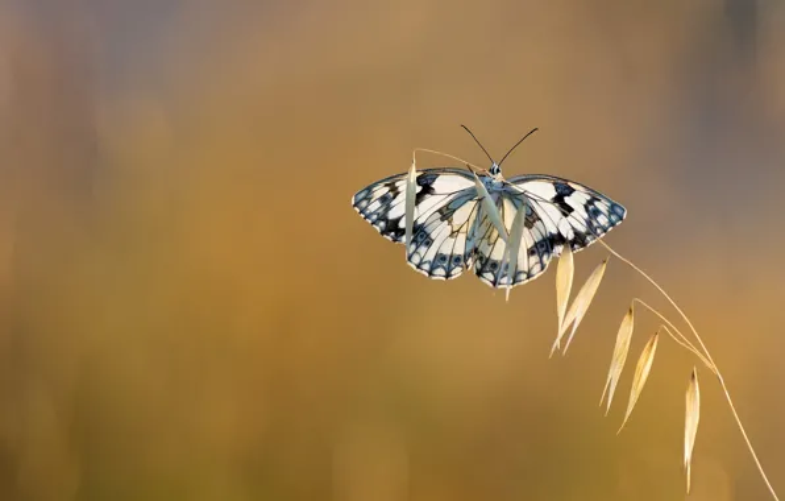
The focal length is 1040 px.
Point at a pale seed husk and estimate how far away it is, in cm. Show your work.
Position in the image: (690, 422)
Opposite edges: (688, 493), (696, 368)
Size in the image = √((696 - 688)² + (493 - 368)²) = 125 px
True size ≈ 2.3 cm
Distance from the camera = focal length × true size / size in the image = 1040 × 2.3 / 125 = 19.1 cm
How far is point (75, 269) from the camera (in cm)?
28.5
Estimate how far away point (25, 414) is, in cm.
27.2
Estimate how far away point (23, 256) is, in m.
0.282
